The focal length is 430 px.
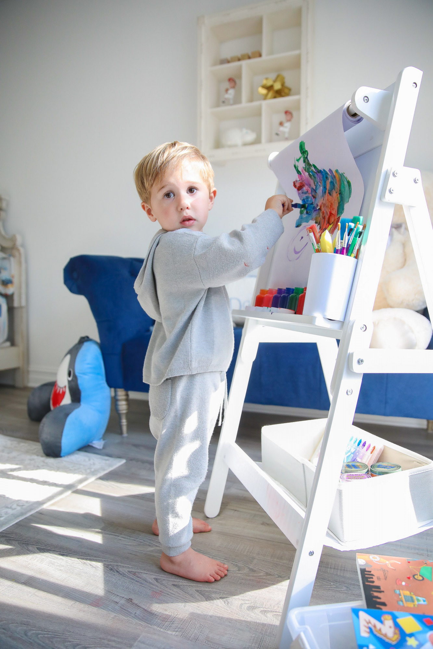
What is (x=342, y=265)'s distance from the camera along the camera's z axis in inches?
24.7

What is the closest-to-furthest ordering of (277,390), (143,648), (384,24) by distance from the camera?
(143,648) < (277,390) < (384,24)

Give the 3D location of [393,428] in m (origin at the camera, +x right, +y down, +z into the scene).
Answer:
(0.75, 0.44, 1.82)

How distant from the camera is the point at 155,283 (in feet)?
2.87

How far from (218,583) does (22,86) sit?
9.28 ft

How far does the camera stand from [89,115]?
7.90 feet

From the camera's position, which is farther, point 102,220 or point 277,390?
point 102,220

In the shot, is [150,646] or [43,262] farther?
[43,262]

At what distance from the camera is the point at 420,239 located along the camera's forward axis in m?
0.66

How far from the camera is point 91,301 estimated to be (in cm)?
167

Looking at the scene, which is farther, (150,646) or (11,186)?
(11,186)

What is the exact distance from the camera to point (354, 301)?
0.62 m

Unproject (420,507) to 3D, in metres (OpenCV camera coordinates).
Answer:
(0.35, 0.32, 0.75)

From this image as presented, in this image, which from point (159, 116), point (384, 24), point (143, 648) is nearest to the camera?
point (143, 648)

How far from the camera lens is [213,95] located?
81.5 inches

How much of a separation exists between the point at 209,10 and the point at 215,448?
206cm

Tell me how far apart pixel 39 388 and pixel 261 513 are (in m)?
1.18

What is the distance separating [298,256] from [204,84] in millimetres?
1484

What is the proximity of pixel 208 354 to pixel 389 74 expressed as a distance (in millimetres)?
1710

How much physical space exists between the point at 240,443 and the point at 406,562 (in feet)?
3.32

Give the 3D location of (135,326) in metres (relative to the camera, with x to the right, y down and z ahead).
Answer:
(-0.32, 0.01, 1.71)

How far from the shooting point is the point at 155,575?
85 centimetres

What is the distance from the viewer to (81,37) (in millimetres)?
2416
